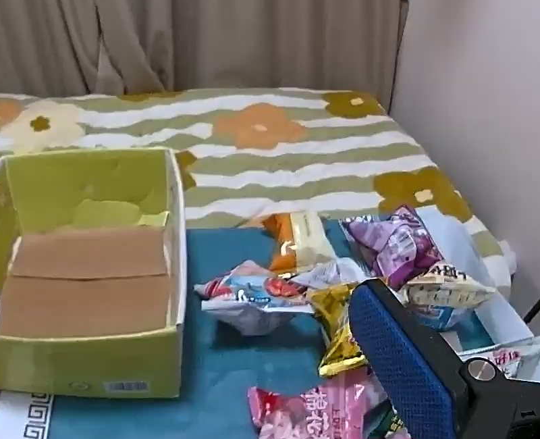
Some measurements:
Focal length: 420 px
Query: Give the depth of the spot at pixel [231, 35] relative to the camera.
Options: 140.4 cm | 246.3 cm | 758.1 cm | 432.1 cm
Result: 140.4 cm
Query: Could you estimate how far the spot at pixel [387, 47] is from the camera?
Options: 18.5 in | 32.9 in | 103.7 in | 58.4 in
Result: 58.4 in
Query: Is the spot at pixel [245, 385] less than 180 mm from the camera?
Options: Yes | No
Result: No
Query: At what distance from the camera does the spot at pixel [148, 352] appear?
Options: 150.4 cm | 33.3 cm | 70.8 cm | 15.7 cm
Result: 33.3 cm
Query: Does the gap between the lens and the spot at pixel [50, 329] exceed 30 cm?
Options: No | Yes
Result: Yes
